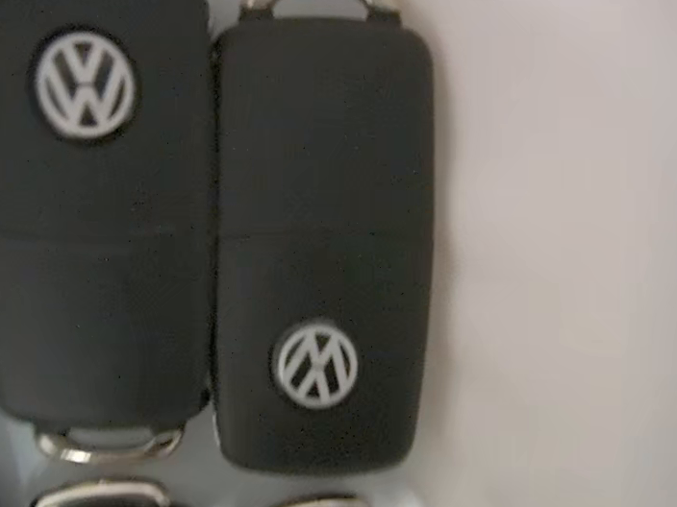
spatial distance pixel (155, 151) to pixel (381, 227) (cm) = 3.2
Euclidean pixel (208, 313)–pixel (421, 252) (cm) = 3.2
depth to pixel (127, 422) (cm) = 9.0
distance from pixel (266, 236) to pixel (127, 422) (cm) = 3.2
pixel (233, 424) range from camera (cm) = 9.3
